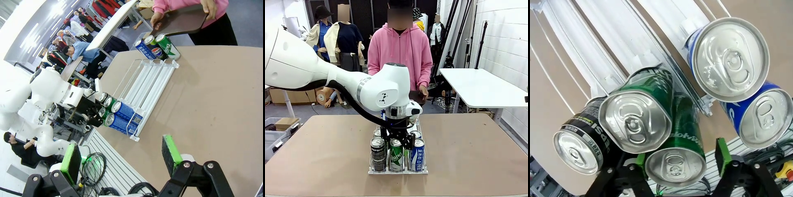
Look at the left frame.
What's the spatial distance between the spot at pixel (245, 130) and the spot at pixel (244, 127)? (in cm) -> 1.0
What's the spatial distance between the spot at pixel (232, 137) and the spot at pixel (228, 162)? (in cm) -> 7.1
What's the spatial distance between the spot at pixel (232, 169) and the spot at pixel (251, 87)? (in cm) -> 24.0
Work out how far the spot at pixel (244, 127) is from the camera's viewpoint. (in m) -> 0.315
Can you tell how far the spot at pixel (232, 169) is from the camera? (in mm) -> 295
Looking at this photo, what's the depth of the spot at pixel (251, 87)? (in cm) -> 33.3
